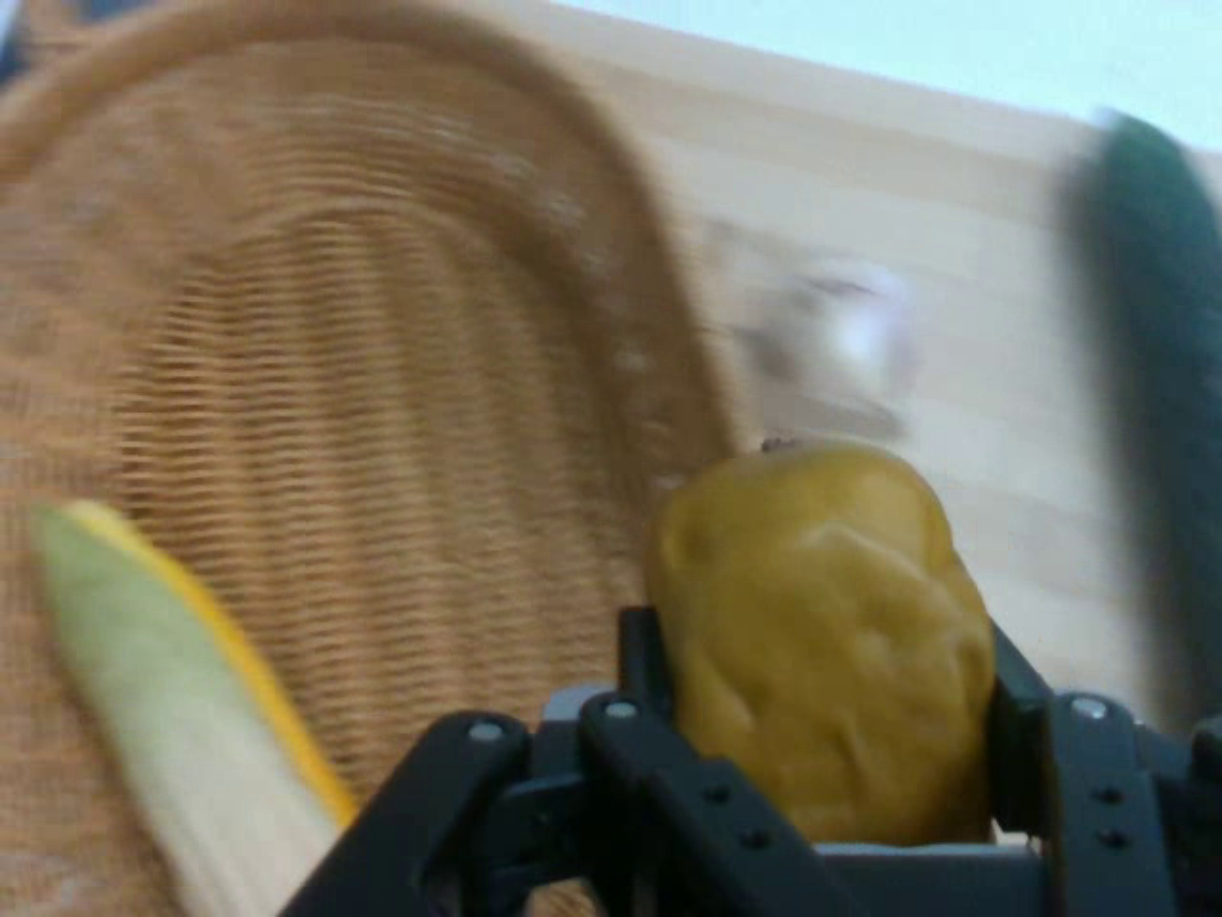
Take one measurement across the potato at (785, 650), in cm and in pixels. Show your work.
Actual size ≈ 4.4 cm
Edges: (670, 659), (991, 635)
Size in the image = sqrt((991 - 670)^2 + (659 - 635)^2) = 322 px
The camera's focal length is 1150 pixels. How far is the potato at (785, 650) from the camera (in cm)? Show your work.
Distance from the camera = focal length * actual size / size in the image = 1150 * 4.4 / 322 = 15.7 cm
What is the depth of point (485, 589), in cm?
38.1
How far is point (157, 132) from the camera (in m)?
0.400
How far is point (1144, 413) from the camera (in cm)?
38.1
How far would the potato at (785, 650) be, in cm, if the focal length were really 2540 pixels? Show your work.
Distance from the camera = focal length * actual size / size in the image = 2540 * 4.4 / 322 = 34.7 cm
